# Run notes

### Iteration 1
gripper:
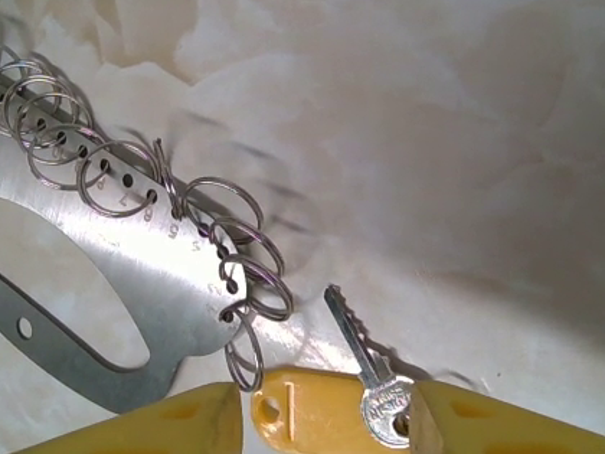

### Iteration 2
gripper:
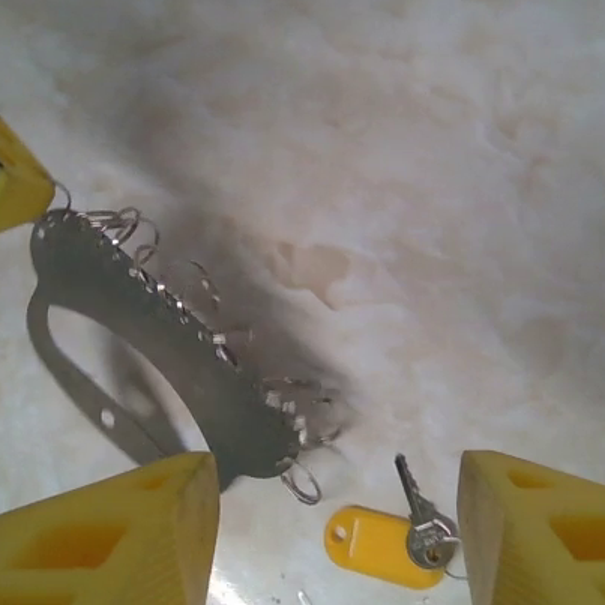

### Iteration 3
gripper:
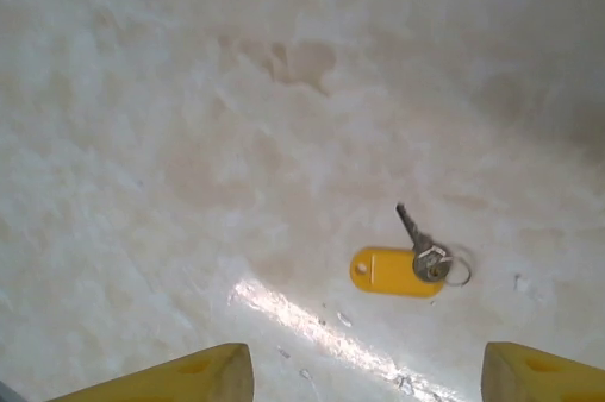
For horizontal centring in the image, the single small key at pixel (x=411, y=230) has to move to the left.
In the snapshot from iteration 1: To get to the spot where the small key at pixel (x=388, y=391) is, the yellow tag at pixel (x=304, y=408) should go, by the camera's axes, 2 centimetres right, 1 centimetre up and 1 centimetre back.
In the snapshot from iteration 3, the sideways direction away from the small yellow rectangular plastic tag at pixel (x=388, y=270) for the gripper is left.
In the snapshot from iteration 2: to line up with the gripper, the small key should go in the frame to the left.
